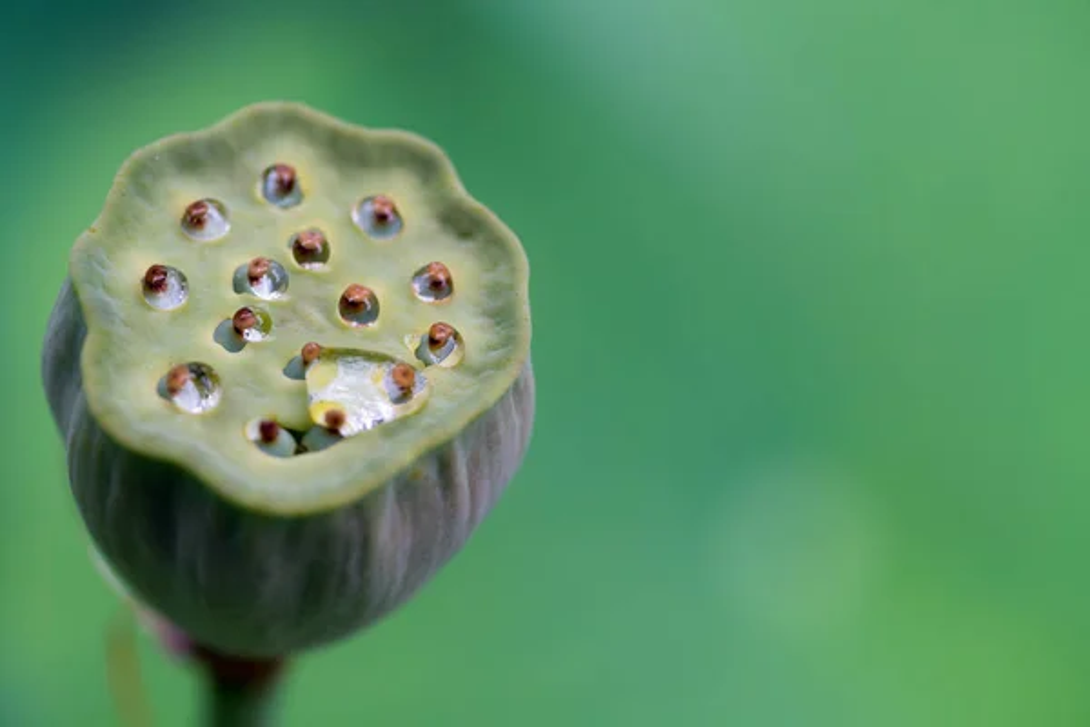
Operator: Find the real distance, not the image one, between the surface at (320, 464) and the wavy pod rim located at (338, 462). Give it in inches.
Robot: About 0.1 inches.
Operator: How long would a straight line from the surface at (369, 349) to the surface at (269, 578) be, in inches?
Robot: About 1.4 inches.
Operator: depth from camera for the wavy pod rim
Give it in inches.
Robot: About 10.7 inches.
Operator: How far from the camera would you say the surface at (189, 326) is, in inches?
Robot: About 11.7 inches.
Operator: Give the depth of the surface at (369, 349) relative to the camera. Give it in inches.
Robot: About 11.6 inches.
Operator: camera to the surface at (269, 578) distance pls
Give it in inches.
Robot: About 10.9 inches.
Operator: What distance is the surface at (320, 464) from the camera at, in inches?
Robot: About 10.7 inches.
